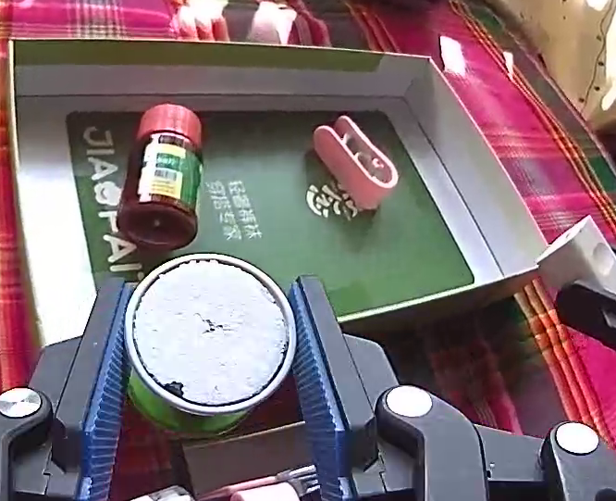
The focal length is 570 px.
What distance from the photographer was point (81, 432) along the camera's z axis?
0.243ft

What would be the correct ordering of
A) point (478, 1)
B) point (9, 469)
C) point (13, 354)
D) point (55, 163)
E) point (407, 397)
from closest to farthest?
point (9, 469) < point (407, 397) < point (13, 354) < point (55, 163) < point (478, 1)

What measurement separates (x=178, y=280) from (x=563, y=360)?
0.255 metres

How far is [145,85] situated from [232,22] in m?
0.101

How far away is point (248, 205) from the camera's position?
0.257 meters

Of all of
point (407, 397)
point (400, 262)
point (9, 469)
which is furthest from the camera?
point (400, 262)

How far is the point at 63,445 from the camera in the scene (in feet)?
0.239

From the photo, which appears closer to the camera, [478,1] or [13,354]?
[13,354]

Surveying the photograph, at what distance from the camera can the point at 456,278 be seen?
0.948ft

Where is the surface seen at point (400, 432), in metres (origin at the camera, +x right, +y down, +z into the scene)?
(0.014, 0.027, 0.081)

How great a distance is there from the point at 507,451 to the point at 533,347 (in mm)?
227

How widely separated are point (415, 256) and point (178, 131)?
134 mm

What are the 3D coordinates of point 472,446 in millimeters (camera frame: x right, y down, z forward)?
(24, 28, 76)

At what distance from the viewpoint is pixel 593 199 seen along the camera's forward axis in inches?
15.68

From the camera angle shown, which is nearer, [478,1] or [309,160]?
[309,160]

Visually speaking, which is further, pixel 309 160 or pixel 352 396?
pixel 309 160

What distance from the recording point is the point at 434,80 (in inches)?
12.98

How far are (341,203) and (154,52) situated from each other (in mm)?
117

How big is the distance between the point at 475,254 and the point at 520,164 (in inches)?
4.31

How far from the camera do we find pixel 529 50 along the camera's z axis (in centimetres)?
51.2

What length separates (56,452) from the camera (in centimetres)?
7.3

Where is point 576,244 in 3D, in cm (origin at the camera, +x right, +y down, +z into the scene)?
(10.6, 0.2, 20.7)

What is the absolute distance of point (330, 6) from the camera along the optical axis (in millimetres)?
396
